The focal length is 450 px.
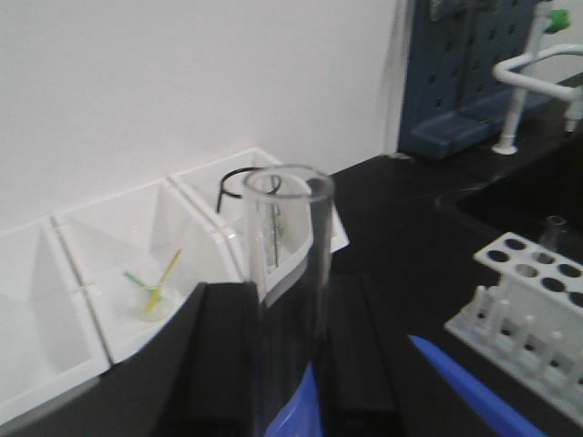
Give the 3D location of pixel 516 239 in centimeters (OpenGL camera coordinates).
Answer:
(27.7, -5.0, -52.9)

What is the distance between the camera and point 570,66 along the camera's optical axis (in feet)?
4.233

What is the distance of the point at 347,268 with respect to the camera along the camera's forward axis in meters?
0.642

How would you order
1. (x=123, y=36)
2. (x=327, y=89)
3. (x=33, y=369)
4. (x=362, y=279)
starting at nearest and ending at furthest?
(x=362, y=279) → (x=33, y=369) → (x=123, y=36) → (x=327, y=89)

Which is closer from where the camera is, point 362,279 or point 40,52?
point 362,279

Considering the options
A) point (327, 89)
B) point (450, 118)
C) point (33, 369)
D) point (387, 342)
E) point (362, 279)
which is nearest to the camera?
point (387, 342)

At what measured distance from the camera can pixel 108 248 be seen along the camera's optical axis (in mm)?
634

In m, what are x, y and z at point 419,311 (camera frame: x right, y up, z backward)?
(0.174, -0.144, -0.566)

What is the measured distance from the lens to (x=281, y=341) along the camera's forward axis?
0.098 metres

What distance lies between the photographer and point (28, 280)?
0.588 metres

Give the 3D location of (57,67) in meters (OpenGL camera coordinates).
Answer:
(-0.260, 0.151, -0.526)

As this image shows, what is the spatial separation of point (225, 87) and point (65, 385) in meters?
0.434

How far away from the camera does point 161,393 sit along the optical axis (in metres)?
0.070

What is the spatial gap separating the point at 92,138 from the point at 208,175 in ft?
0.567

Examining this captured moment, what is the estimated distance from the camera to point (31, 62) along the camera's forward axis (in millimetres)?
508

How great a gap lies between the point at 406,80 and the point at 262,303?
0.837m

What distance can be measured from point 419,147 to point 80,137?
624mm

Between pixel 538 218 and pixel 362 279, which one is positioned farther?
pixel 538 218

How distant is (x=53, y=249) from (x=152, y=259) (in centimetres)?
15.6

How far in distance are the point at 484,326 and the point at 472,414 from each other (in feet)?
1.666

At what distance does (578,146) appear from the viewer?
3.186 ft

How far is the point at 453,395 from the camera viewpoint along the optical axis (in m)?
0.076

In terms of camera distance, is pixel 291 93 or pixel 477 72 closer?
pixel 291 93
